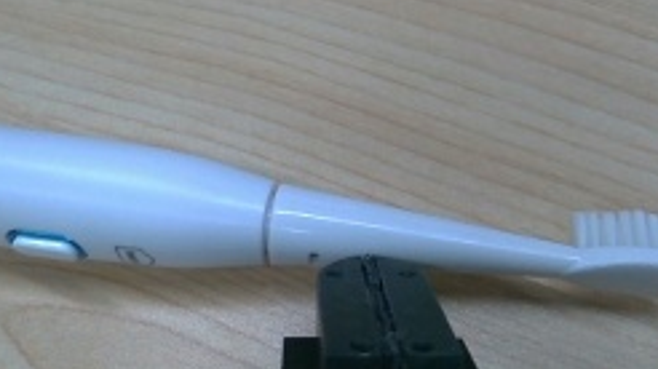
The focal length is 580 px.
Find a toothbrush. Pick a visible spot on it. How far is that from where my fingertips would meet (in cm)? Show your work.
Where the fingertips would meet: at (363, 300), depth ~ 11.2 cm
Toothbrush: at (65, 196), depth ~ 10.8 cm
Forward = object depth - fingertip depth = 10.8 - 11.2 = -0.4 cm
Right of the fingertips ~ -5.6 cm
Down from the fingertips ~ -2.0 cm
Total distance = sqrt(forward**2 + right**2 + down**2) = sqrt((-0.4)**2 + (-5.6)**2 + (-2.0)**2) = 6.0 cm
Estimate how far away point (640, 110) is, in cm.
13.4
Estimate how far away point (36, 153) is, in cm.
11.0
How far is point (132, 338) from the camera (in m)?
0.119
